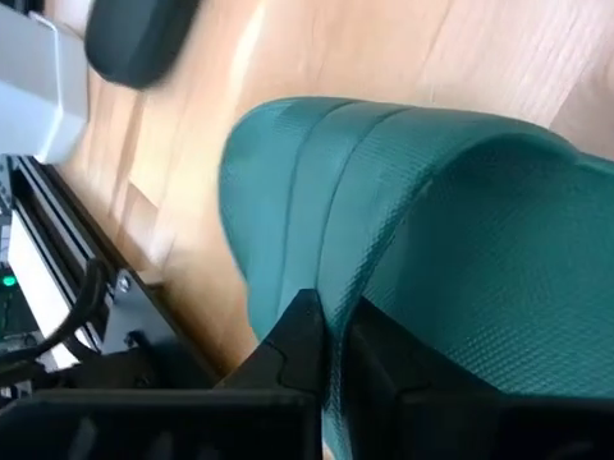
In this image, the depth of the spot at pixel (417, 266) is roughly 14 cm.
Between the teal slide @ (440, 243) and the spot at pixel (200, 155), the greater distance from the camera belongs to the spot at pixel (200, 155).
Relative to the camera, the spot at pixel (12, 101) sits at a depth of 30 cm.
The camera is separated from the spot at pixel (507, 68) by 14 cm.
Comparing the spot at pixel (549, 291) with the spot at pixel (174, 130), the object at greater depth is the spot at pixel (174, 130).
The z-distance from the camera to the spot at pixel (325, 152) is 11 cm.
